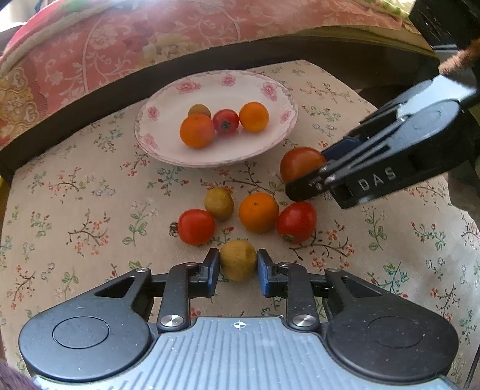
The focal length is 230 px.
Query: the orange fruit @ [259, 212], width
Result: 3.1 cm
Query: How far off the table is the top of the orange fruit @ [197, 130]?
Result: It reaches 3.4 cm.
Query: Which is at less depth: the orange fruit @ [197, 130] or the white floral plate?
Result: The orange fruit, it seems.
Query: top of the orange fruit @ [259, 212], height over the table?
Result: It reaches 2.2 cm.
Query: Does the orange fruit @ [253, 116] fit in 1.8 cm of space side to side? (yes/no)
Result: No.
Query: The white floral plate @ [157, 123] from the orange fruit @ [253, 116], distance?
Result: 11.5 cm or so.
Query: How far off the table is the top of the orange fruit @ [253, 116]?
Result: Its top is 3.3 cm up.
